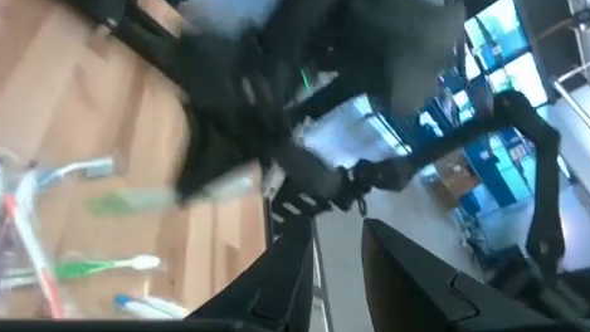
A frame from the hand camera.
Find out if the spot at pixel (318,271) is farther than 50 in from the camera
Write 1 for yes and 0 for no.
1
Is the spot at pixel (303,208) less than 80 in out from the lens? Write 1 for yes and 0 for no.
1
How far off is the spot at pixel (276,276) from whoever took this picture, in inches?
2.8 in or so.
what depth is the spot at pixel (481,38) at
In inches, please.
It's roughly 194.0 in from the lens.
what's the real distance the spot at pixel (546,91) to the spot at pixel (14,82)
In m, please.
Best guess: 5.641 m.
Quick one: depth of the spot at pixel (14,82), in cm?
About 38.7 cm.
